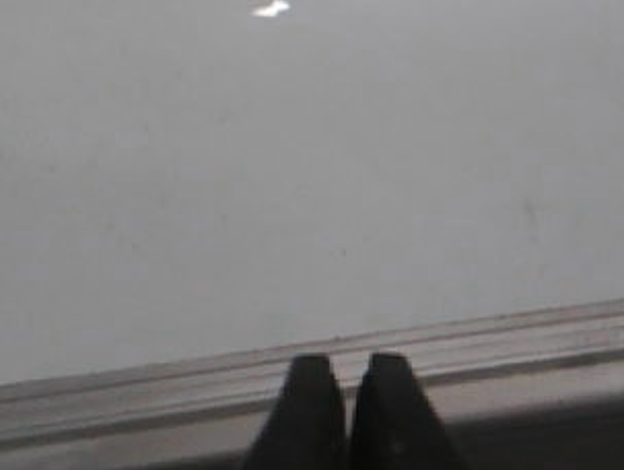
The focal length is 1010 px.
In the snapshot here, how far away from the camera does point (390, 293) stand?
19.2 cm

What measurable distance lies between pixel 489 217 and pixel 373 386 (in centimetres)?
9.7

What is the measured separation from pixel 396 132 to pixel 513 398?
0.054 m

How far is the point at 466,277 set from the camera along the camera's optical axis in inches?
7.58

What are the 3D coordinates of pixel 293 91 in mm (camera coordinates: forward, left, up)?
(197, 4, 28)

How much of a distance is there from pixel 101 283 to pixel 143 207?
16 millimetres

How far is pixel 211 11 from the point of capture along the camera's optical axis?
19.8 cm

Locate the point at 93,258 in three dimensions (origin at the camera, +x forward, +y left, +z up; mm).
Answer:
(191, 40, -4)

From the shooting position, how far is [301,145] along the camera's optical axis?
0.195 metres

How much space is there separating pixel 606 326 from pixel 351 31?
7.5cm

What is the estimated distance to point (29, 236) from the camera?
0.192 m

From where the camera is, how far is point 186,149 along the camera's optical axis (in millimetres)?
195

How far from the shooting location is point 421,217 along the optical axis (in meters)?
0.194

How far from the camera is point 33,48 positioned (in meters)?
0.196

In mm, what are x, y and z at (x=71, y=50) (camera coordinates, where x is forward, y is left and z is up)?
(197, 47, 36)

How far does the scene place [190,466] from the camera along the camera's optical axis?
180 millimetres

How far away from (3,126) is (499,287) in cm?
9.9

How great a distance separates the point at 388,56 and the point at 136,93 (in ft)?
0.163
